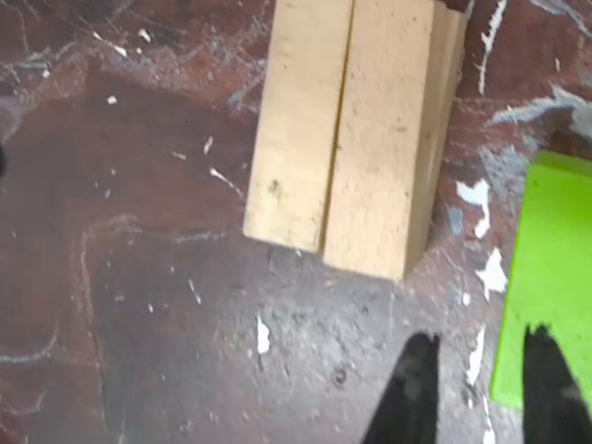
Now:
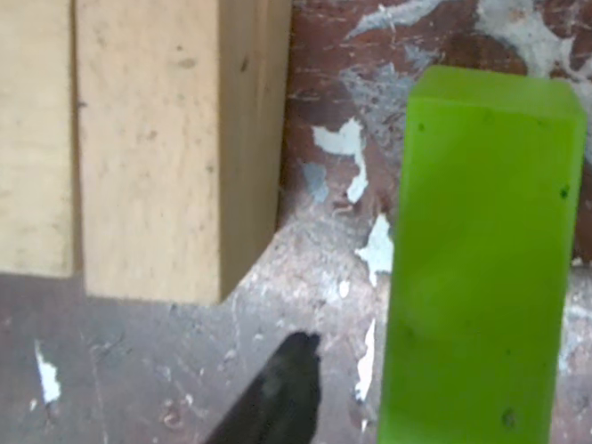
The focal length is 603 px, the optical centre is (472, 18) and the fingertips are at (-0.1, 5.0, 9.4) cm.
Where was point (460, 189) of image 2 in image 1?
[551, 237]
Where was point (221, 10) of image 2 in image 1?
[424, 100]
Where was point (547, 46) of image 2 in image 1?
out of view
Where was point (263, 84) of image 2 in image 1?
[434, 148]
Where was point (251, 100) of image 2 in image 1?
[428, 158]
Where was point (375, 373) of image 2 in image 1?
[483, 362]
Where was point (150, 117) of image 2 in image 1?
[376, 158]
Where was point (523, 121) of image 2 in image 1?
out of view
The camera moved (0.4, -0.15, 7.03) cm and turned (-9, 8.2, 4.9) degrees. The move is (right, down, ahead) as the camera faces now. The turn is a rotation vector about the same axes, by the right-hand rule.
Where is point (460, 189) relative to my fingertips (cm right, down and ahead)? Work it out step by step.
In image 1: (551, 237)
Lens distortion: small, but non-square pixels can throw off triangulation
Depth by eye ~ 9.9 cm
Right of the camera ~ -0.2 cm
Down from the camera ~ 2.6 cm
Offset = (right, down, depth) - fingertips = (-0.2, 2.6, 9.9) - (-0.1, 5.0, 9.4) = (-0.1, -2.4, 0.5) cm
Between the fingers? no
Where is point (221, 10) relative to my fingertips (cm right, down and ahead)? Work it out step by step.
In image 1: (424, 100)
Lens distortion: small
Corrected for the turn = (424, 100) rotated by (9, -8.2, -4.9) degrees = (340, 13)
Shift in x = 340 - 221 = 119 px
Pixels from centre = 340 - 472 = -132 px
Depth = (focal length * move right - pixels from centre * move ahead) / shift = (603 * 0.4 - (-132) * 7.03) / 119 = (241.2 - (-927.96)) / 119 = 1169.16 / 119 = 9.8 cm
Right of the camera = (x - centre x) * depth / focal length = (221 - 472) * 9.8 / 603 = -4.1 cm
Down from the camera = (y - centre y) * depth / focal length = (10 - 18) * 9.8 / 603 = -0.1 cm
Offset = (right, down, depth) - fingertips = (-4.1, -0.1, 9.8) - (-0.1, 5.0, 9.4) = (-4.0, -5.1, 0.4) cm
Between the fingers? no
